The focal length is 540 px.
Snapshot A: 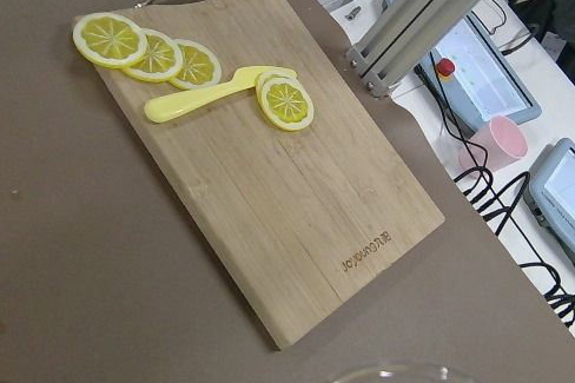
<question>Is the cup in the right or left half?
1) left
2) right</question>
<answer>2)</answer>
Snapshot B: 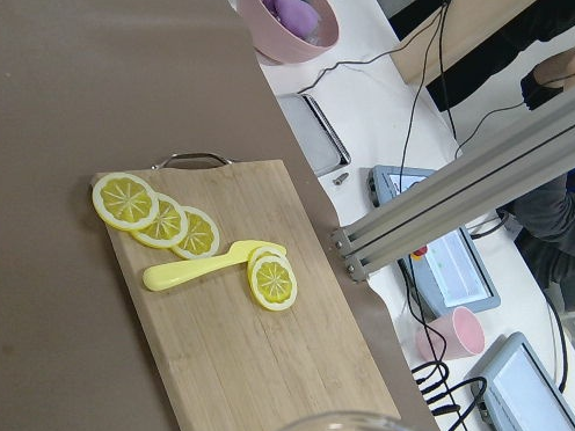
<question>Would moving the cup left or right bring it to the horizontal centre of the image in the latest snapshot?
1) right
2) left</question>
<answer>2)</answer>
